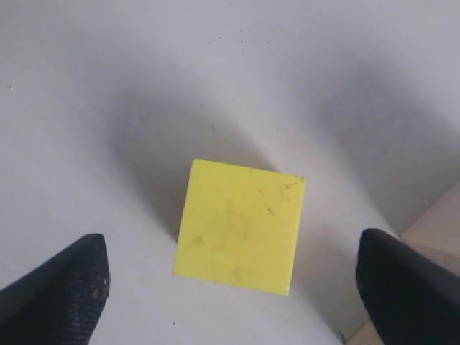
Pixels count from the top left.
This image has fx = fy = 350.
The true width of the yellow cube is 5.7 centimetres.
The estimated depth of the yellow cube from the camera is 17.7 centimetres.
